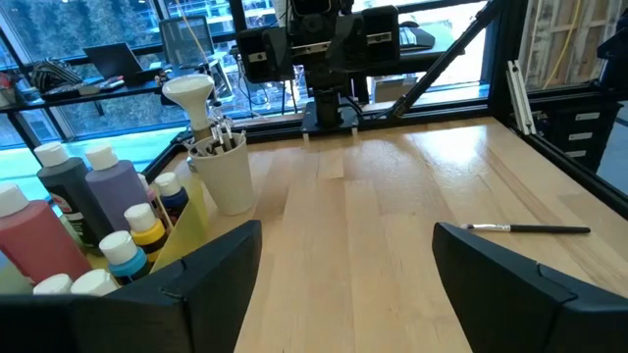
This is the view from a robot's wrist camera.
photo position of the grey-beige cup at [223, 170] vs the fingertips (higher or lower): higher
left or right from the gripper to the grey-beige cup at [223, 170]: left
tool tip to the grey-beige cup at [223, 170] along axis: 32.4 cm
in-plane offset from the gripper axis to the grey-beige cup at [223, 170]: left: 14.2 cm, then down: 8.3 cm
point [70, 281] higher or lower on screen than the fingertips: lower
